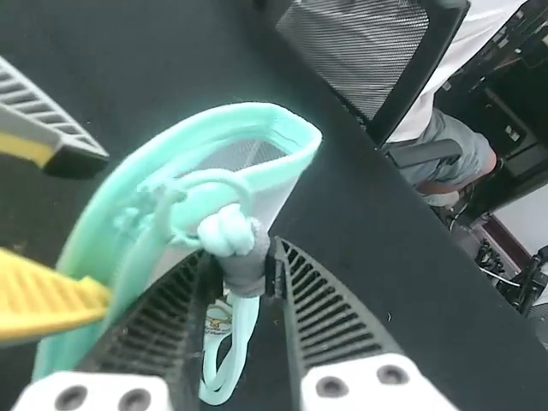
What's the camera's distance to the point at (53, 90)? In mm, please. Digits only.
364
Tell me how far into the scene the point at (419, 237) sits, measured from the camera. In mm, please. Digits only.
459
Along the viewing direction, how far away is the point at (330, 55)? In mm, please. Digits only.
715
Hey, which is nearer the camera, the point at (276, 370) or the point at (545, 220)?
point at (276, 370)
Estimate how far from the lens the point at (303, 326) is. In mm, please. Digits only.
89
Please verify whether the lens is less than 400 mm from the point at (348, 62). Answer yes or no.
No.
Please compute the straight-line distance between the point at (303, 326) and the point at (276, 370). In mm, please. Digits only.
251
